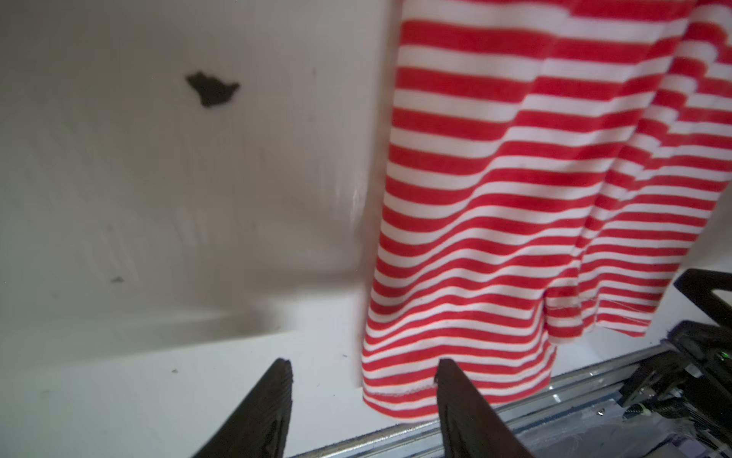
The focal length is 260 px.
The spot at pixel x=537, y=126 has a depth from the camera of 9 cm.
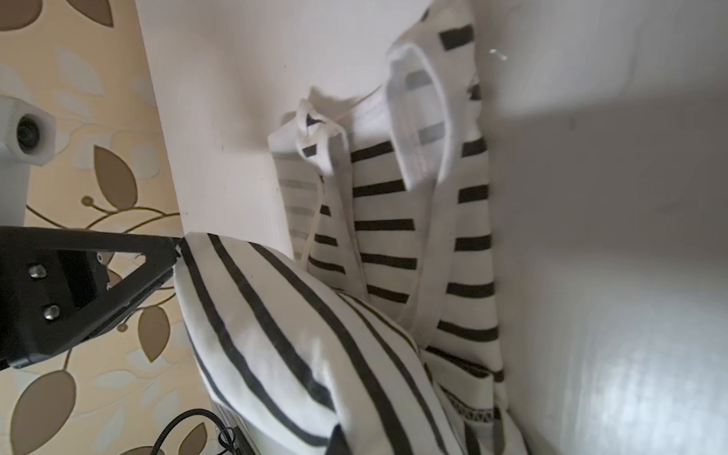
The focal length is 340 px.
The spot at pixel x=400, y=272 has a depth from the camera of 17 cm.
